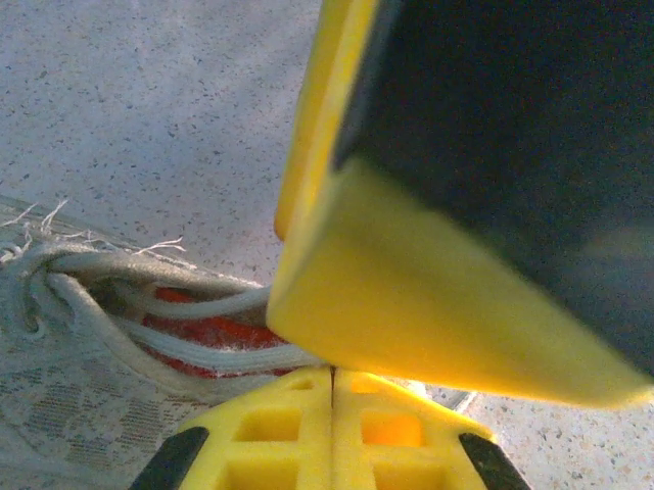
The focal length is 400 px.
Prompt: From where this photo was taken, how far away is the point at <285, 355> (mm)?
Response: 101 millimetres

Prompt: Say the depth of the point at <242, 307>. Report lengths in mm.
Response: 117 millimetres

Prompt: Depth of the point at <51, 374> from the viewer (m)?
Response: 0.111 metres

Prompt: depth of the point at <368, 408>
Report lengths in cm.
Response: 7.1 centimetres

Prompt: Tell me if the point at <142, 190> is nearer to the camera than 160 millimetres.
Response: no

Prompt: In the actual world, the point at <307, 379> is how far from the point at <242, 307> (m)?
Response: 0.041 metres

